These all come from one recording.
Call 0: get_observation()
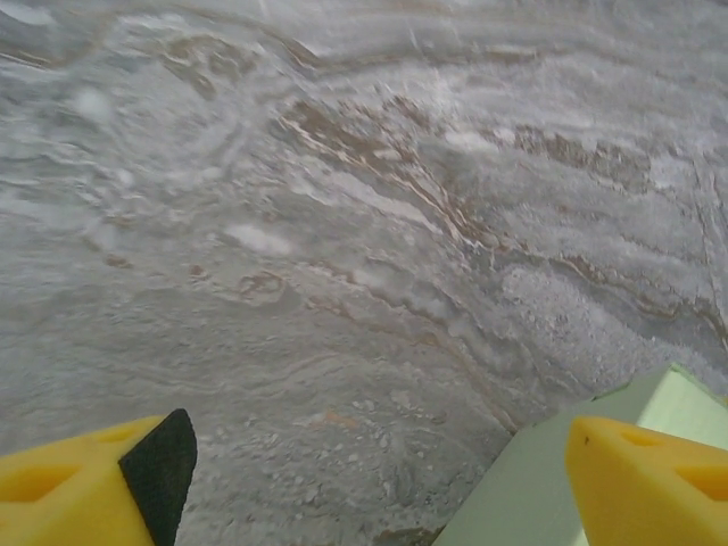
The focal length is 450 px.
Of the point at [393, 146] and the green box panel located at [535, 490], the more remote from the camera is the point at [393, 146].
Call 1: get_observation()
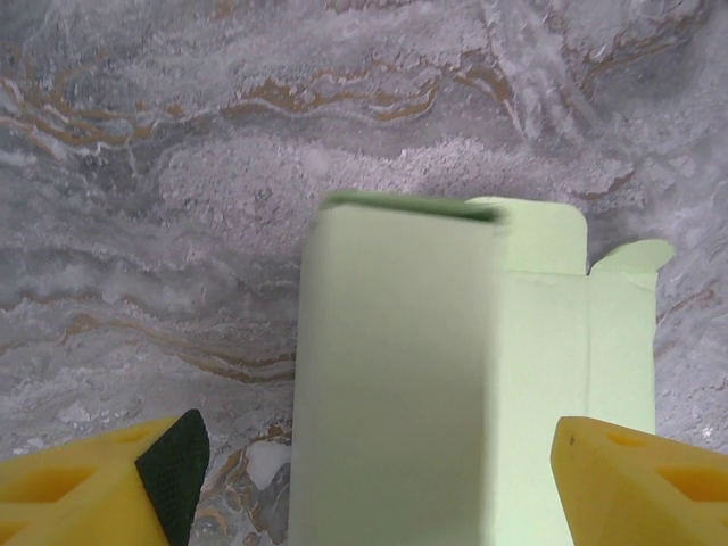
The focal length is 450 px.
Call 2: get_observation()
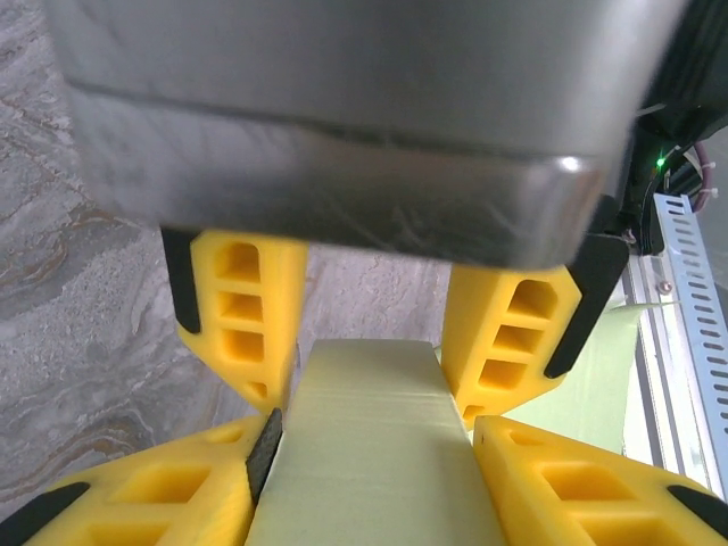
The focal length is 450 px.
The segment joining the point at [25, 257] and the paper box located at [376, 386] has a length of 297 mm.
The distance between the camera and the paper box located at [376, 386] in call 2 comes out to 112 mm.
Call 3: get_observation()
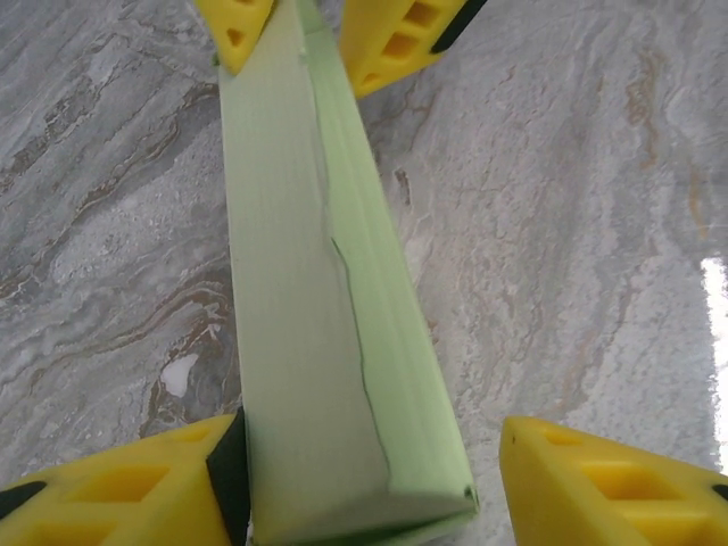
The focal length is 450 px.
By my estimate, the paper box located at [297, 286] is 98 mm from the camera.
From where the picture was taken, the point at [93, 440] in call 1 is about 77 mm away.
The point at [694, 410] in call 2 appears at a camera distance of 330 mm.
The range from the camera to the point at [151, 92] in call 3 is 327 mm.
